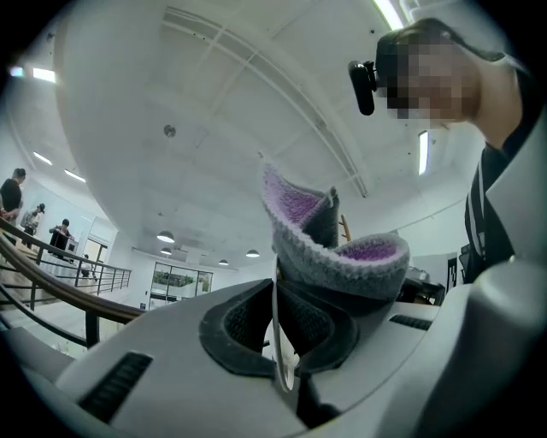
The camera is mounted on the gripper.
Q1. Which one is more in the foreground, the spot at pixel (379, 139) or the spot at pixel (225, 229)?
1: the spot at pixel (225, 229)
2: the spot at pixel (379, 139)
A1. 2

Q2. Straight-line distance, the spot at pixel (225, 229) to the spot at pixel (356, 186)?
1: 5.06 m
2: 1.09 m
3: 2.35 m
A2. 1

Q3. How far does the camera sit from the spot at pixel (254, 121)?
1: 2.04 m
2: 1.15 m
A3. 1

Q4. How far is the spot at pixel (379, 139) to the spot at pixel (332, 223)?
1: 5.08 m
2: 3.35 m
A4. 2

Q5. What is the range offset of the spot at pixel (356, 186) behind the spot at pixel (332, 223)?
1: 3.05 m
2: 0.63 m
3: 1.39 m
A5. 1

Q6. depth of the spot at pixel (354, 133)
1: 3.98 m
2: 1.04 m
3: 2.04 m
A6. 3

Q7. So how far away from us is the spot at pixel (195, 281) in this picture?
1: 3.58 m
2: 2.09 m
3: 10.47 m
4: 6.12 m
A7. 4

